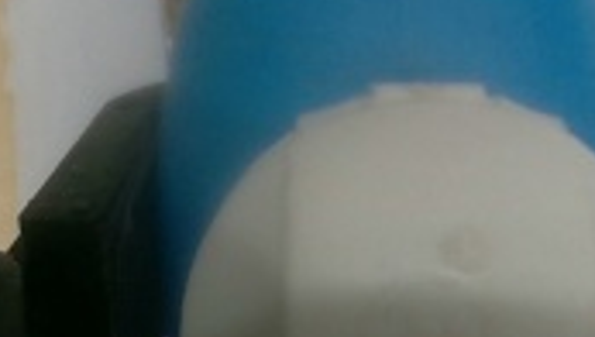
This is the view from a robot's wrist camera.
In this picture, how far from the camera is the spot at (239, 132) (millimeters)?
72 mm.
In this picture, how far from the camera is the spot at (521, 307) (millimeters)?
54 mm.
In this picture, how far from the camera is the spot at (496, 70) (millimeters)?
68 mm.
In this picture, how far from the camera is the spot at (104, 153) (millimeters)?
83 mm.
In this picture, how far from the camera is the spot at (63, 122) (millimeters)?
339 mm.
In this picture, how far from the camera is the spot at (190, 204) (millimeters)?
78 mm.
How far is the spot at (104, 153) to the spot at (190, 204) (millimeters)?
13 mm.
what is distance of the spot at (534, 5) to the camera
In millimeters, please.
72 mm.
